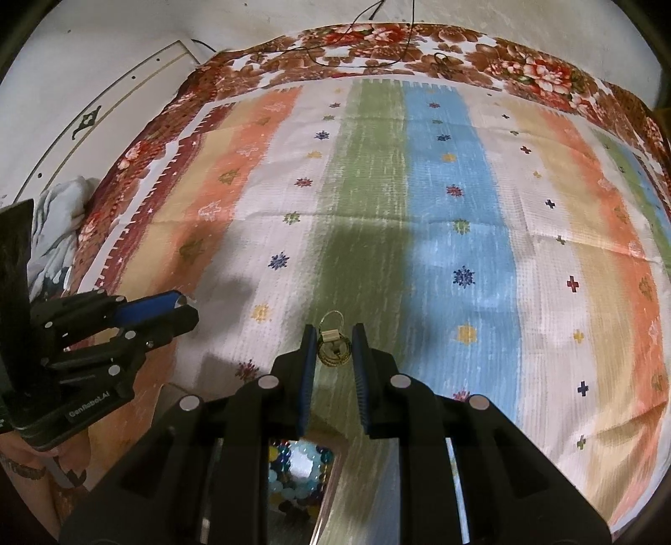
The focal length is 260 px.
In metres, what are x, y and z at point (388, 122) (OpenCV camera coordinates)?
(0.087, -0.243, 0.365)

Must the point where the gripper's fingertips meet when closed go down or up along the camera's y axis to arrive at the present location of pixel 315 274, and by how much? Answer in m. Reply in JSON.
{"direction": "up", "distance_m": 0.033}

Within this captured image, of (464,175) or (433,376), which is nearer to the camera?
(433,376)

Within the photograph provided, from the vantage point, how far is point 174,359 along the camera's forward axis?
8.94 inches

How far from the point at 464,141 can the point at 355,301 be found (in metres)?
0.298

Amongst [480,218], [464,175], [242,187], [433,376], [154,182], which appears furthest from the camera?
[154,182]

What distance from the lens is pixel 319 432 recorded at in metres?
0.184

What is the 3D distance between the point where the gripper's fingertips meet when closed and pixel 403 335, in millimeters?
103

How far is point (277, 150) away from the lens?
0.369 m

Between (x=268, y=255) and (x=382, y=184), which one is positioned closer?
(x=268, y=255)

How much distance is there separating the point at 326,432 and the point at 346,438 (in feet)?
0.059

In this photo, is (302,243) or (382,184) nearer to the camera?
(302,243)

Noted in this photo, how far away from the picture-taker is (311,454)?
173mm

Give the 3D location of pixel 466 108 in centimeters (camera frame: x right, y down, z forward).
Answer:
(24.7, -30.6, 36.7)

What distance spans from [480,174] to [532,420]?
0.969 ft

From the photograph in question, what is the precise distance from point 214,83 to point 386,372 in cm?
95.1

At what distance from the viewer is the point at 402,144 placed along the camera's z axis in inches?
13.13

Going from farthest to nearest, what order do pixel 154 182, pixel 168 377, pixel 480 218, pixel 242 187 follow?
1. pixel 154 182
2. pixel 242 187
3. pixel 480 218
4. pixel 168 377

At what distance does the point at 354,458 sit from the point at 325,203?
26.7 centimetres

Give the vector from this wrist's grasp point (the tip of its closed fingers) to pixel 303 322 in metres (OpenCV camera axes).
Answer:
(-0.030, 0.011, 0.105)

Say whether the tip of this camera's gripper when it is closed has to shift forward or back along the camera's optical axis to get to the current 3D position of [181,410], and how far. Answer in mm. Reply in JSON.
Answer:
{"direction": "back", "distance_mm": 69}

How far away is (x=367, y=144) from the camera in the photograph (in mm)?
343

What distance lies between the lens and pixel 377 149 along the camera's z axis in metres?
0.334

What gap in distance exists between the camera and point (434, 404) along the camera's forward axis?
6.5cm

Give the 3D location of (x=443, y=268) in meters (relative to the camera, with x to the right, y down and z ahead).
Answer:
(0.106, -0.002, 0.236)

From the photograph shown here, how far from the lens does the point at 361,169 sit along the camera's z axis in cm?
31.8

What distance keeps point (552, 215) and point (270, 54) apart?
35.92 inches
